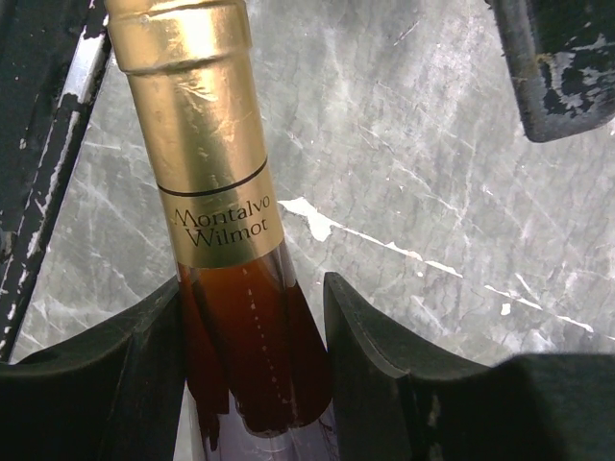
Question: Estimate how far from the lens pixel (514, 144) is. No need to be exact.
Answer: Roughly 9 in from the viewpoint.

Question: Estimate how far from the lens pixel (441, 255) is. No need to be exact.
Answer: Roughly 10 in from the viewpoint.

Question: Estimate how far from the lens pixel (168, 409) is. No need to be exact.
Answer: Roughly 4 in from the viewpoint.

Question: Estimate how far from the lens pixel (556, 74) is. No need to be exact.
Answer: Roughly 3 in from the viewpoint.

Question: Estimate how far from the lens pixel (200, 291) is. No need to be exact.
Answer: Roughly 4 in from the viewpoint.

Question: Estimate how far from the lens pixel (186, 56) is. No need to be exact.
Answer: Roughly 3 in from the viewpoint.

